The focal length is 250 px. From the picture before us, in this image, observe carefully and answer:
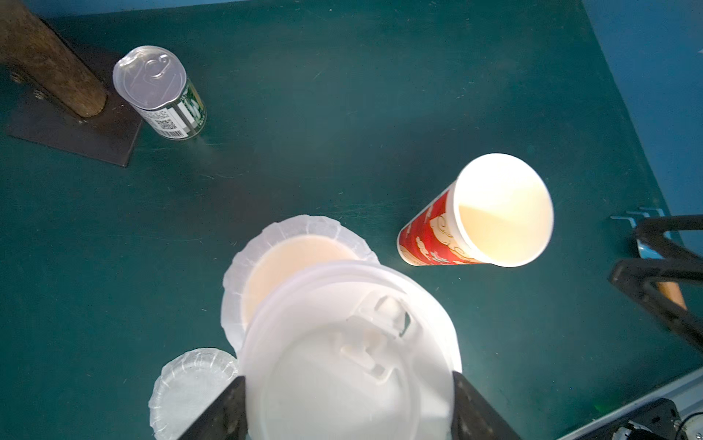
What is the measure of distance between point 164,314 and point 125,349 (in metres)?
0.06

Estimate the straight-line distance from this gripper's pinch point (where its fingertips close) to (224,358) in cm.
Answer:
27.1

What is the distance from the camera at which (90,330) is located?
0.29 metres

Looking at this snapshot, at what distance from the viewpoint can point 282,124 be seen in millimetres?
356

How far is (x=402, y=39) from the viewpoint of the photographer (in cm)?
40.5

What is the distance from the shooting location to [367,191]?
360 millimetres

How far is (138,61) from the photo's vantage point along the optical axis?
0.28m

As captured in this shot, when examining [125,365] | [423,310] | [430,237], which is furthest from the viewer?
[125,365]

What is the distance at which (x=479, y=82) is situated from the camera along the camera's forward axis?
41.6 centimetres

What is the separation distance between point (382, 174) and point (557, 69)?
1.276ft

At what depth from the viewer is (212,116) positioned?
1.128ft

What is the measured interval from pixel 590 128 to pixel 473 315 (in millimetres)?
388

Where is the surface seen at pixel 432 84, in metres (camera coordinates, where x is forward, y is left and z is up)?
(0.402, -0.141, 0.233)

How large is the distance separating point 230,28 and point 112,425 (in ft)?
1.67

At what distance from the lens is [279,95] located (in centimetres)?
36.2

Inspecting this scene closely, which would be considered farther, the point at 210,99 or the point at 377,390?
the point at 210,99

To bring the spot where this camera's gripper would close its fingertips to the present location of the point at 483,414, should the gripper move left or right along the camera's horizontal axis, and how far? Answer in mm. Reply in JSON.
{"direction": "right", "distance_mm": 39}

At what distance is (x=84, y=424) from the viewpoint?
0.28 m

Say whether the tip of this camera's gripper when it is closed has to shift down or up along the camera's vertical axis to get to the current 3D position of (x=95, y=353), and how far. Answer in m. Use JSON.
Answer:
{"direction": "down", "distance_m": 0.076}

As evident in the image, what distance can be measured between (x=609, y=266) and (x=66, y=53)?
78.4 cm

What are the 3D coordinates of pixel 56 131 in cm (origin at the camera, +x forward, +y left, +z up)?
(31.2, 36.8, 12.6)

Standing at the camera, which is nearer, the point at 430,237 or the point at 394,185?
the point at 430,237

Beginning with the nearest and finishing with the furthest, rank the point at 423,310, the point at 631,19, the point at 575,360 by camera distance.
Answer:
the point at 423,310 < the point at 575,360 < the point at 631,19

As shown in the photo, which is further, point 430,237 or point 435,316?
point 430,237

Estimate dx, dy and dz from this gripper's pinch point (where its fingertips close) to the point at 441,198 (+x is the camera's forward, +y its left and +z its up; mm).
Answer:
(127, -85, 83)

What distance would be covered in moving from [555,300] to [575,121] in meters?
0.30

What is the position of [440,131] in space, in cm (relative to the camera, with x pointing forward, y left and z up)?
(39.2, -14.9, 15.8)
